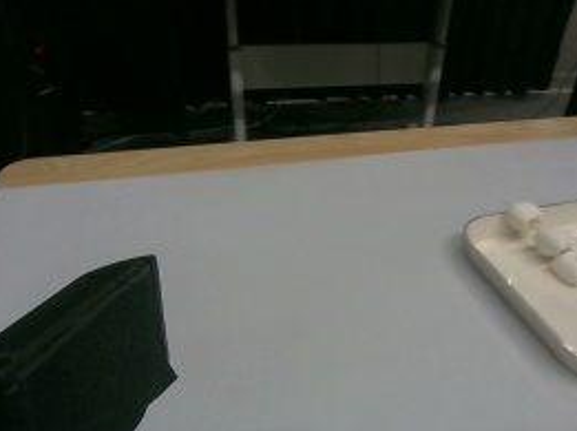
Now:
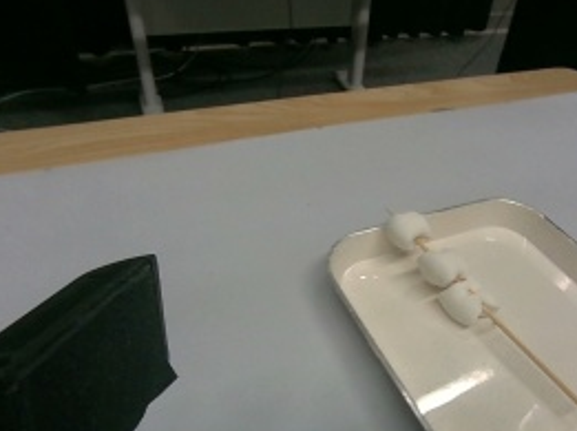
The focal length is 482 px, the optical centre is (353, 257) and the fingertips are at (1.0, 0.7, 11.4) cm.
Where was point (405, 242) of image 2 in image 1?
[523, 223]
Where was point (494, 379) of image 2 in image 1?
out of view
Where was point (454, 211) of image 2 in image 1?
[556, 207]
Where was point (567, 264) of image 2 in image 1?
out of view
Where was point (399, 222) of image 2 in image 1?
[517, 208]
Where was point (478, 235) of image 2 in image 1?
[575, 229]
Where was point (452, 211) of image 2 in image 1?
[554, 207]
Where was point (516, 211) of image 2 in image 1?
out of view
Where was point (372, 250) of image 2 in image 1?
[494, 232]
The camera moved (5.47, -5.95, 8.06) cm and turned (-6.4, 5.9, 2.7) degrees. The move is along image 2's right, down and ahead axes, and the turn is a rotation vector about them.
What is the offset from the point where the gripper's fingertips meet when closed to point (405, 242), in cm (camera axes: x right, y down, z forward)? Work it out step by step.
In image 1: (523, 223)
Lens distortion: small
With the camera's turn undone = (523, 223) rotated by (6.4, -5.9, -2.7) degrees = (468, 163)
Disparity in y = 163 − 242 = -79 px
Pixels from centre = 163 − 257 = -94 px
Depth = (focal length × move down − pixels from centre × move ahead) / disparity = (482 × (-5.95) − (-94) × 8.06) / (-79) = (-2867.9 − (-757.64)) / (-79) = -2110.26 / (-79) = 26.7 cm
Right of the camera = (x − centre x) × depth / focal length = (405 − 353) × 26.7 / 482 = 2.9 cm
Down from the camera = (y − centre y) × depth / focal length = (242 − 257) × 26.7 / 482 = -0.8 cm
From the fingertips = (right, down, depth) − fingertips = (2.9, -0.8, 26.7) − (1.0, 0.7, 11.4) = (1.9, -1.5, 15.3) cm
Between the fingers? no
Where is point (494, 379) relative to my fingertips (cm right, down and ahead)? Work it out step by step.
In image 1: out of view, so can't triangulate
Depth by eye ≈ 23.2 cm
Right of the camera = (x − centre x) × depth / focal length = (494 − 353) × 23.2 / 482 = 6.8 cm
Down from the camera = (y − centre y) × depth / focal length = (379 − 257) × 23.2 / 482 = 5.9 cm
From the fingertips = (right, down, depth) − fingertips = (6.8, 5.9, 23.2) − (1.0, 0.7, 11.4) = (5.8, 5.2, 11.8) cm
Between the fingers? no
